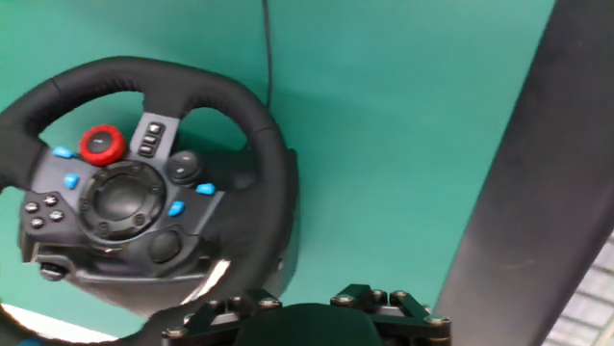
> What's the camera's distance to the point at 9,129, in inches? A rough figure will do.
Roughly 15 inches.
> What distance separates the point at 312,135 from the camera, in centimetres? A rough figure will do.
Roughly 50 centimetres.
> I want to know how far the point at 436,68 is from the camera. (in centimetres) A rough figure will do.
Roughly 47 centimetres.
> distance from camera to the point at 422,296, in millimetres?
Roughly 554 millimetres.
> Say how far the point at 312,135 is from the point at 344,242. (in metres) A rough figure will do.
Roughly 0.14 metres.
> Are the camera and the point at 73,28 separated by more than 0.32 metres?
Yes.
